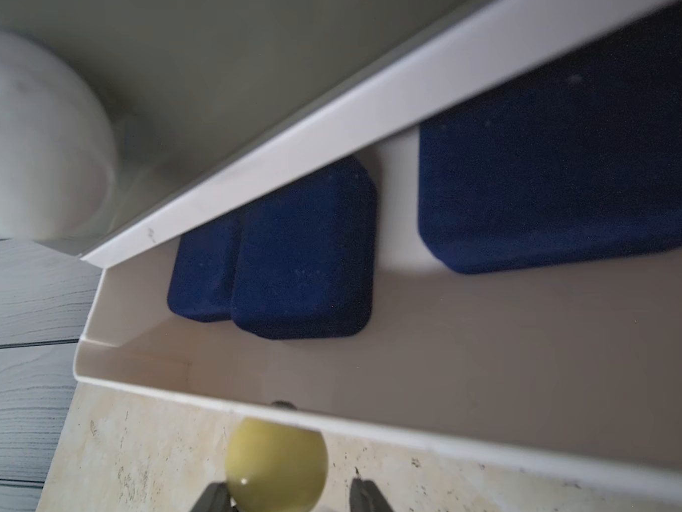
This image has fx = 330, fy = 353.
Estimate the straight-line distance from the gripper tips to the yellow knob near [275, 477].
Distance is 1.8 cm.
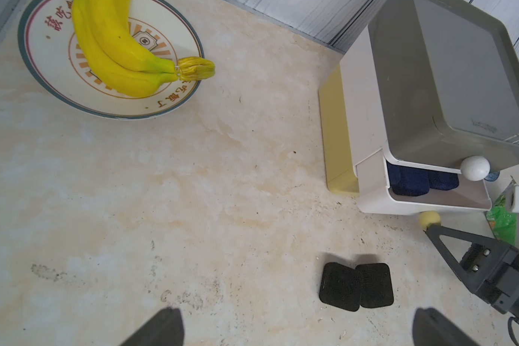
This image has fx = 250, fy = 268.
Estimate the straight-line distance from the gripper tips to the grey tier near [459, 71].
Distance is 31.0 cm.
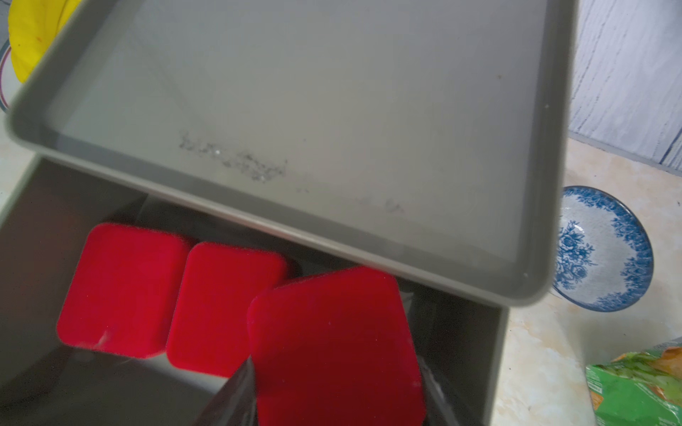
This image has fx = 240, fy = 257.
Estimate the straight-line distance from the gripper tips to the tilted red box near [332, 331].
Distance is 2.6 cm.
